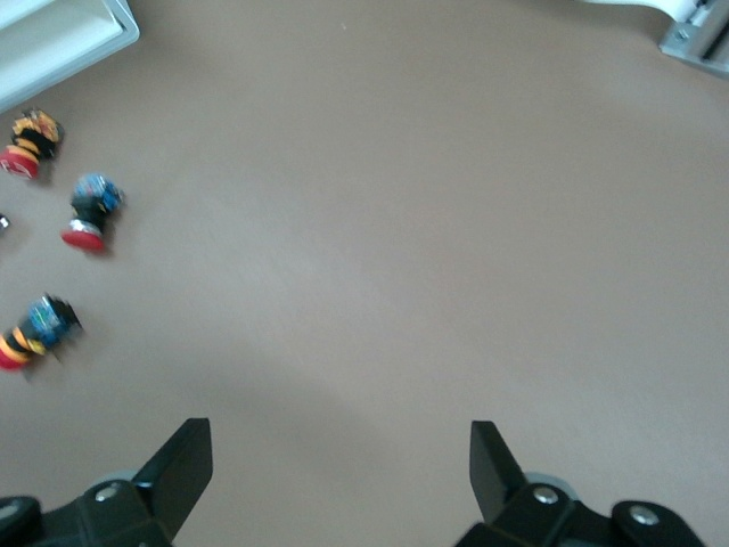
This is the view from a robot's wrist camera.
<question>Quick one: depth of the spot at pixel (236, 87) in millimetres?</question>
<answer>512</answer>
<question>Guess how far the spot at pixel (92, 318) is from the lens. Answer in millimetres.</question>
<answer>445</answer>
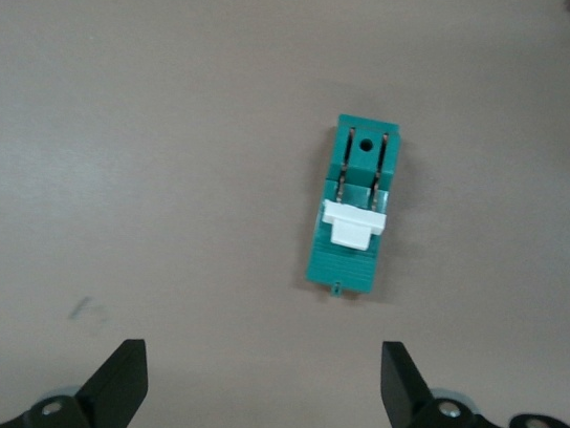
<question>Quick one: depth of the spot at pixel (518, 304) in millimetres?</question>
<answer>280</answer>
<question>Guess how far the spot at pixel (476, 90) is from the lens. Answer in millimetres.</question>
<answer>311</answer>
